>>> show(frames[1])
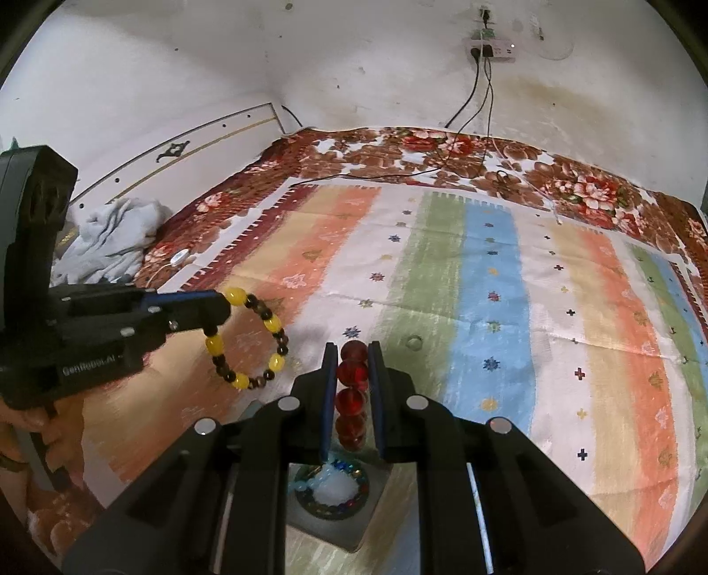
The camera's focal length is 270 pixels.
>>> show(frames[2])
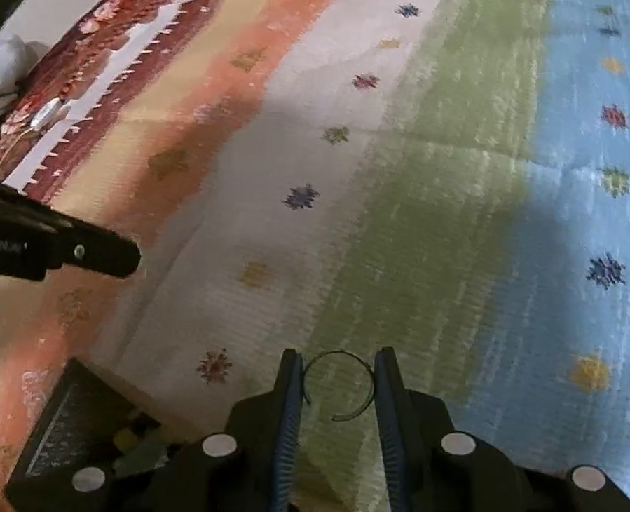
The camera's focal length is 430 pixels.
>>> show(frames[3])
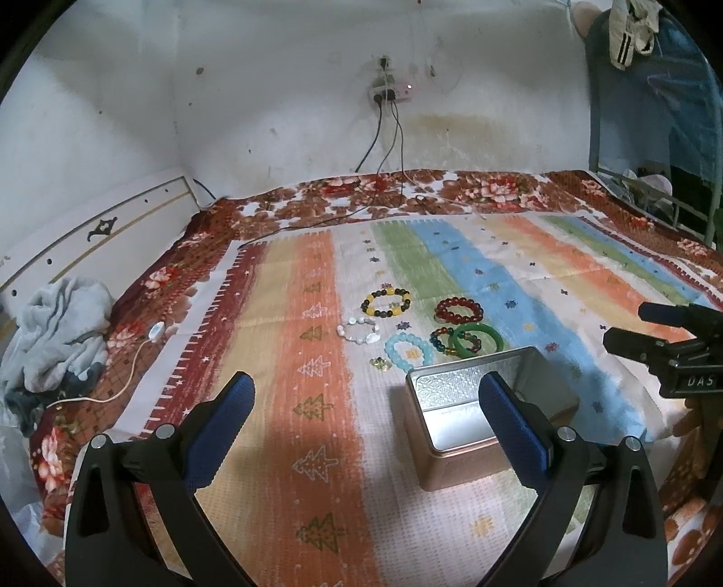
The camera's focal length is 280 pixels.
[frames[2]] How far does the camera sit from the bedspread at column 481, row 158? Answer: 0.251 metres
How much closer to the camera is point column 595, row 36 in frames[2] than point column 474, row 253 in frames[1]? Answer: 0.192 metres
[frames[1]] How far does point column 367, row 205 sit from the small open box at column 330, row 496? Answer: 0.581 metres
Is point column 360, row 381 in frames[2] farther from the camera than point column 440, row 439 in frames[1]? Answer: Yep
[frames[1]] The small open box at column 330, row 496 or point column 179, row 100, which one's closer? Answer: The small open box at column 330, row 496
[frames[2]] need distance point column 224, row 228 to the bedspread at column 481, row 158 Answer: 0.173 metres
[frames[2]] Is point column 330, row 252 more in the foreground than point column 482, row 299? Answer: Nope
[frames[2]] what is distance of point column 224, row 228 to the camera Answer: 0.284 metres
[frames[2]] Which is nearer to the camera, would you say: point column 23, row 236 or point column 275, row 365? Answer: Point column 23, row 236
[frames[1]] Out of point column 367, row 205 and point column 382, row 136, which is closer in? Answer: Point column 367, row 205
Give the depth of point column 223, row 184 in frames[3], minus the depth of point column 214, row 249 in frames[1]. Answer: 0.545 metres
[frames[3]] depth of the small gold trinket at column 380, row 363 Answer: 0.341 metres
